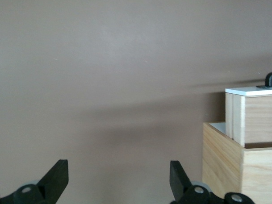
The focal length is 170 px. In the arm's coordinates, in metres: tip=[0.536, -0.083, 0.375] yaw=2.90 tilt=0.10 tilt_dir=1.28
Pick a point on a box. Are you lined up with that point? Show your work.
Box: pixel (230, 169)
Going straight down, the gripper lands at: (128, 95)
Error right in the image ≈ 0.241 m
Error up in the image ≈ -0.152 m
Image right, in the arm's axes = (cos(yaw), sin(yaw)) = (cos(2.90), sin(2.90)) = (-0.971, 0.239)
Image up, in the arm's axes = (-sin(yaw), cos(yaw)) = (-0.239, -0.971)
Move = error right · image right + error up · image up = 0.241 · (-0.971, 0.239) + (-0.152) · (-0.239, -0.971) = (-0.198, 0.205) m
Target = tip + move = (0.536, -0.083) + (-0.198, 0.205) = (0.338, 0.122) m
Distance to move = √((-0.198)² + 0.205²) = 0.285 m
Lined up (within 0.02 m)? 0.285 ≥ 0.02, so no
